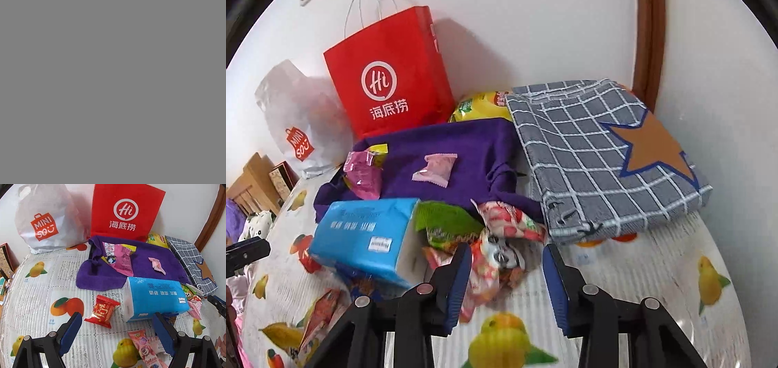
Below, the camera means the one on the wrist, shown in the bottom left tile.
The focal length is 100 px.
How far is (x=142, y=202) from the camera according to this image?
0.863 feet

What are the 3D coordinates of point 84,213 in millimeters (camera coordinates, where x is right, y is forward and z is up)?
(-120, 347, 260)

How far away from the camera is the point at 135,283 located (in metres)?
0.203

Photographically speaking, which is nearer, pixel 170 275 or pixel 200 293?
pixel 200 293

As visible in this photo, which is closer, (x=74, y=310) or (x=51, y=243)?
(x=74, y=310)

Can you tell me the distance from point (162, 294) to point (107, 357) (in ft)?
0.559

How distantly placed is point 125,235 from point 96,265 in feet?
0.575

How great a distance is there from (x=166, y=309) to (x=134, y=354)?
11.3 centimetres

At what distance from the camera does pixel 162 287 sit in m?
0.204

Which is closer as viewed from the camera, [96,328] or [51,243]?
[96,328]

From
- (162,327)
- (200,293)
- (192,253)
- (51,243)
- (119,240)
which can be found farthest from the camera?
(192,253)

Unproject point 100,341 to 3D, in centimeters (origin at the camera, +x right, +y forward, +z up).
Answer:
(-2.7, 16.9, -12.8)

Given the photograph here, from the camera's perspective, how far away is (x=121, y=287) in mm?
252

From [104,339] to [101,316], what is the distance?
0.163 feet

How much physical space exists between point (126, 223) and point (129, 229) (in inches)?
1.03

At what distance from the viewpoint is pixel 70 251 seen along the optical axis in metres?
0.333

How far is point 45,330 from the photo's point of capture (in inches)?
6.25

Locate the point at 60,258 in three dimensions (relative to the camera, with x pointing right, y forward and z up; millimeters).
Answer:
(-174, 303, 61)

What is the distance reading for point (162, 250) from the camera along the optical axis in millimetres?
394

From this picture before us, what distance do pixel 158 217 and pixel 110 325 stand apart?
0.512 metres

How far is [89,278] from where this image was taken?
8.94 inches

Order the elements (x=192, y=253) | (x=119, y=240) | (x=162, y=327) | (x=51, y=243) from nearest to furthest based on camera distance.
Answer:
(x=162, y=327) → (x=51, y=243) → (x=119, y=240) → (x=192, y=253)

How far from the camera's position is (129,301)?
0.191 meters
